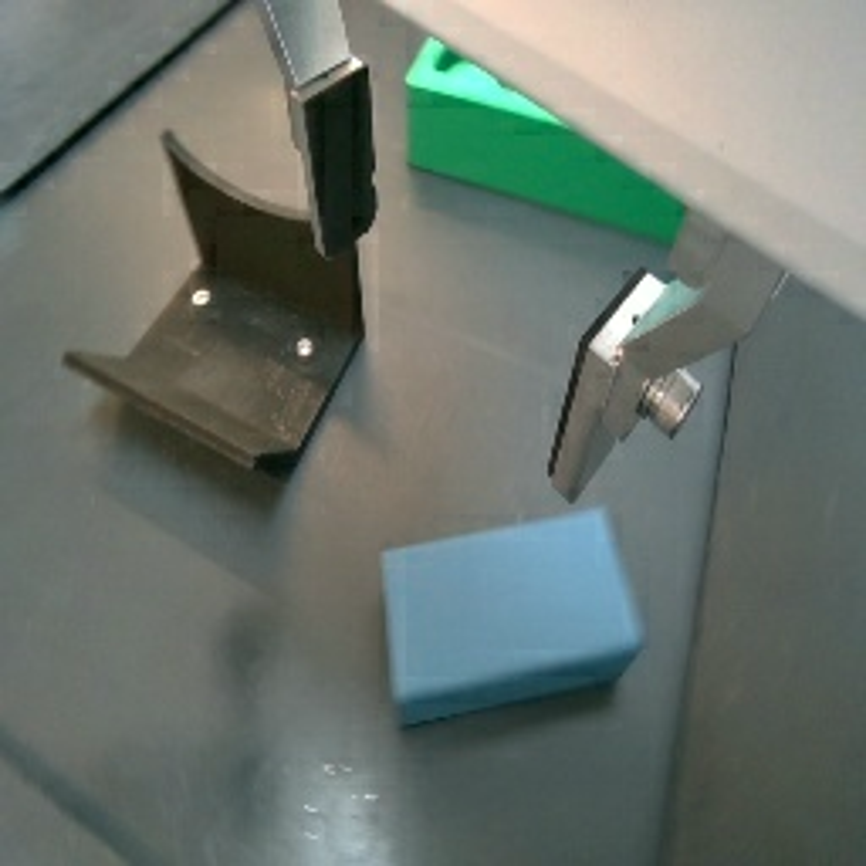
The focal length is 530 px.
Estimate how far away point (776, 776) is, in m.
0.185
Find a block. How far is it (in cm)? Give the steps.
Location: (522, 610)
Opposite edges: (389, 639), (628, 591)
Span in the image = √((628 − 389)² + (639 − 591)²) = 244 px
Actual span ≈ 10.0 cm
Depth = focal length × actual span / span in the image = 530 × 10.0 / 244 = 21.7 cm
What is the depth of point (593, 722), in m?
0.226
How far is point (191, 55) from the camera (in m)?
0.482
